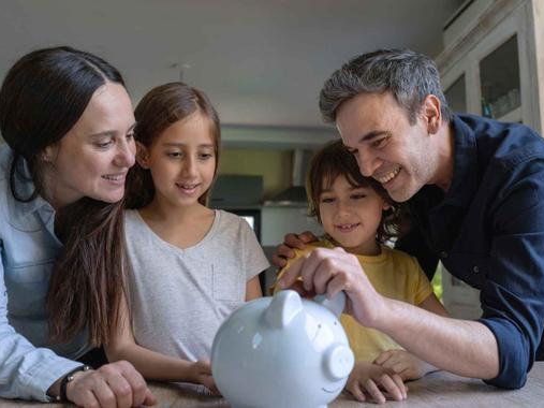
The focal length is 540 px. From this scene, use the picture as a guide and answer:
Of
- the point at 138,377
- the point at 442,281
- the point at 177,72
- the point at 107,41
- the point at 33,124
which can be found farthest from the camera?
the point at 177,72

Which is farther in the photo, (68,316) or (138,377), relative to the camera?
(68,316)

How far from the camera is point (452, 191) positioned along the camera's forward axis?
1.07 meters

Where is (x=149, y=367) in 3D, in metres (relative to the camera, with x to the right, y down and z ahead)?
(-0.21, 0.28, 0.91)

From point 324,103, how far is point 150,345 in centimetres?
60

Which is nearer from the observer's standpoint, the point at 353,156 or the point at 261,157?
the point at 353,156

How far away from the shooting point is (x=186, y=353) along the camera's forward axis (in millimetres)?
1092

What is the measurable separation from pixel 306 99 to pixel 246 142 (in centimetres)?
140

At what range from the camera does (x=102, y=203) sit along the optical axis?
111 cm

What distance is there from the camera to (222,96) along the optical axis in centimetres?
495

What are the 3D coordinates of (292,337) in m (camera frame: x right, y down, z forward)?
(0.02, 0.14, 0.56)

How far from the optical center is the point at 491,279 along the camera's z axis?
84 cm

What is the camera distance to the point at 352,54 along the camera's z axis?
3970 millimetres

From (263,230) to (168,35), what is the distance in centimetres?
340

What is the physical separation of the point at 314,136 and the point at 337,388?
5911 mm

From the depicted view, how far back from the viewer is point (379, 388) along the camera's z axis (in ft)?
2.41

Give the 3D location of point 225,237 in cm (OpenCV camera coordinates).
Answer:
(-10, 7, 120)

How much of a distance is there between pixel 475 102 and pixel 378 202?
1.52m

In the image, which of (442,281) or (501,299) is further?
(442,281)

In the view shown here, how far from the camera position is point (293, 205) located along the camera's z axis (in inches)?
253

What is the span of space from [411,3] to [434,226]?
2407 millimetres

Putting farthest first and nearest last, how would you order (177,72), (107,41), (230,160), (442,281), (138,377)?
(230,160) → (177,72) → (107,41) → (442,281) → (138,377)

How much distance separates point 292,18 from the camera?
3.34 m
